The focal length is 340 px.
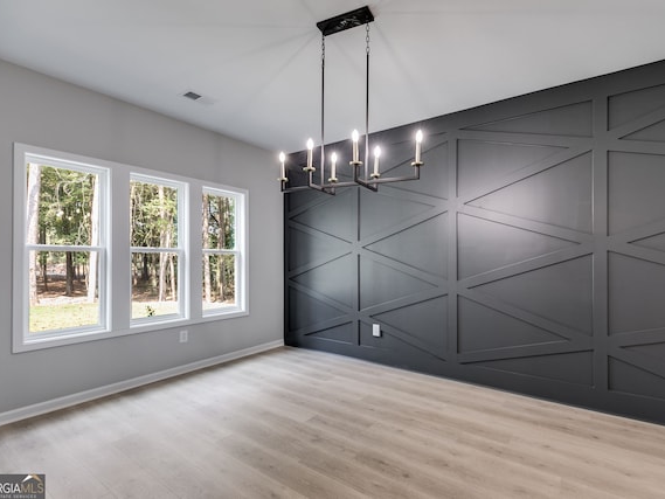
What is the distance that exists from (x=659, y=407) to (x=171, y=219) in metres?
4.91

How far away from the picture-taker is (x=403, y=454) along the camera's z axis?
7.40 feet

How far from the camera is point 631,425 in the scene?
8.41 ft

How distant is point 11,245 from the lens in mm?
2809

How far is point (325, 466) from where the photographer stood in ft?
6.99

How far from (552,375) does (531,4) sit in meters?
2.96

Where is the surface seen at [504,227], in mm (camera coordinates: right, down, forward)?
(1718, -222, 3332)

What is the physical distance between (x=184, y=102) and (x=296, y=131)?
4.22ft

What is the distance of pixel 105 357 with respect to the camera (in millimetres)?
3320

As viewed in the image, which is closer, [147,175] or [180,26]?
[180,26]

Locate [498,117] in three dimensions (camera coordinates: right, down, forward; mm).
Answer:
(1686, -1338, 3386)

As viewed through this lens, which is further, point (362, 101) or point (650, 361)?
point (362, 101)

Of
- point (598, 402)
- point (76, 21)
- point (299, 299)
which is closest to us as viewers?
point (76, 21)

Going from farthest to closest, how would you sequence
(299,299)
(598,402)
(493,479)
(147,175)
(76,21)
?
(299,299), (147,175), (598,402), (76,21), (493,479)

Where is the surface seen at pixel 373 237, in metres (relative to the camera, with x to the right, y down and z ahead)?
(0.52, -0.15, 4.28)

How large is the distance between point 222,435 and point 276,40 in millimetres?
2934

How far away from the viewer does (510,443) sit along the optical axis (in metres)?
2.35

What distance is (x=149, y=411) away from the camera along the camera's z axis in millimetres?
2926

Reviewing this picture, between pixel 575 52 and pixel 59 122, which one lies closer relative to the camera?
pixel 575 52

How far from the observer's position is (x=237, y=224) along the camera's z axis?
15.5ft

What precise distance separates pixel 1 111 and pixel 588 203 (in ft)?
16.1

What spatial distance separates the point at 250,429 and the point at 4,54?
3453 millimetres

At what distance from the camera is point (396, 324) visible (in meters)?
4.05
